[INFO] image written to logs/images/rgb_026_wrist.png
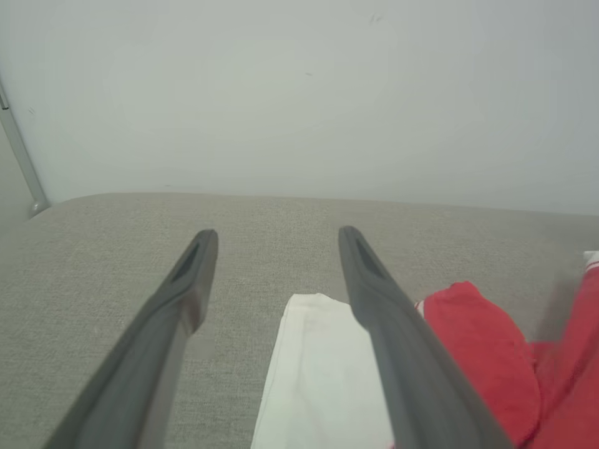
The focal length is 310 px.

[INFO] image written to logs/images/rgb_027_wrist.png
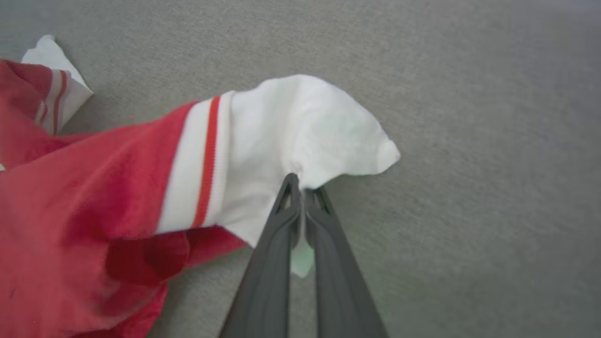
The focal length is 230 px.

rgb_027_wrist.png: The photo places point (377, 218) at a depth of 139 mm.
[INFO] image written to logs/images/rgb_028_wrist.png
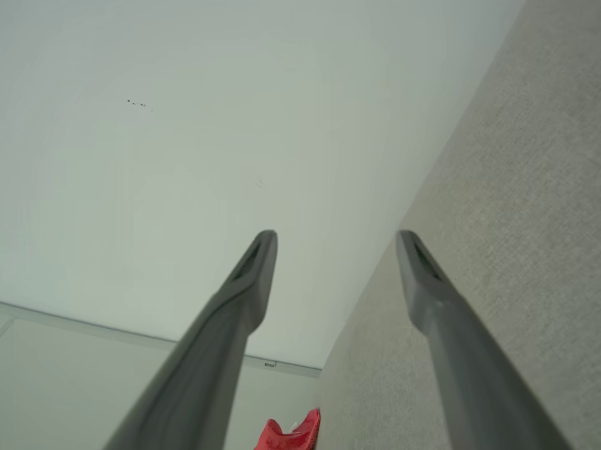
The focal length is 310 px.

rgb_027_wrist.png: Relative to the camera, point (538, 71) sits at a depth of 163 mm.
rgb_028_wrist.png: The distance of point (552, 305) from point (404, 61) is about 451 mm.
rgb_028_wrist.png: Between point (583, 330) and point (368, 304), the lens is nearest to point (583, 330).
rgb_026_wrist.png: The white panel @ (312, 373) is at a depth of 220 mm.
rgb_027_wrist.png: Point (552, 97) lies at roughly 156 mm from the camera.
